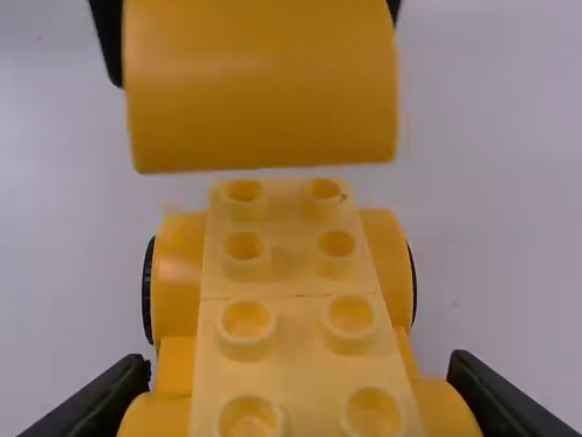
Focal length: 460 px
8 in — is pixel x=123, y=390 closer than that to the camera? Yes.
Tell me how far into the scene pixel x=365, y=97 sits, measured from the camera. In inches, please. I'd say 2.2 in.
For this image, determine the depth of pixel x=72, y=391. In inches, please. Maybe 4.4 in.
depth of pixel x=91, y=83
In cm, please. About 21.0 cm.
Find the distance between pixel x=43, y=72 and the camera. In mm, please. It's about 217 mm away.
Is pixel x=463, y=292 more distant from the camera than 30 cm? No.
